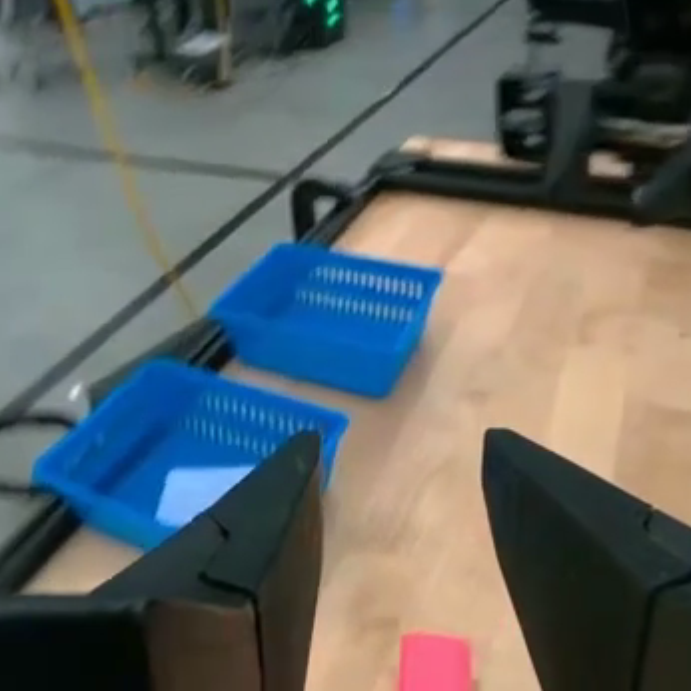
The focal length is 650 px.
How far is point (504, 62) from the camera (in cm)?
427.3
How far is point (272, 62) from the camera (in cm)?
462.8
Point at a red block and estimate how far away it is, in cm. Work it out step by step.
Pixel: (436, 660)
Edge pixels: (400, 662), (470, 662)
Apparent size = 470 - 400 = 70 px
Physical size ~ 3.1 cm
Distance = focal length * physical size / apparent size = 650 * 3.1 / 70 = 28.8 cm
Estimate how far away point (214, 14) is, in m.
4.604
